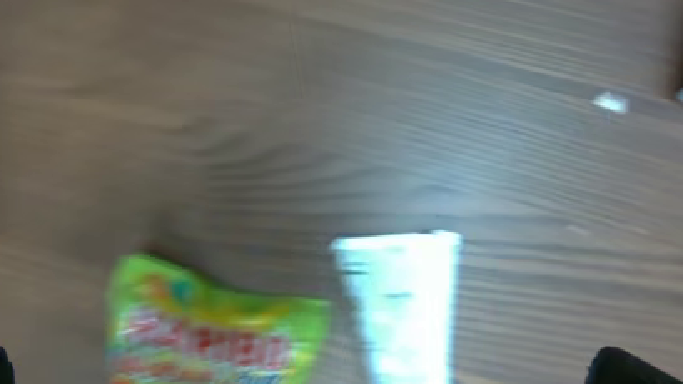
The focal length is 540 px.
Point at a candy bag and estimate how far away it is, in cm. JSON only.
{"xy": [212, 346], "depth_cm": 34.6}
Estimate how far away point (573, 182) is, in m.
0.367
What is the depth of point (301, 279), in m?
0.377
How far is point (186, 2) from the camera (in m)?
0.386
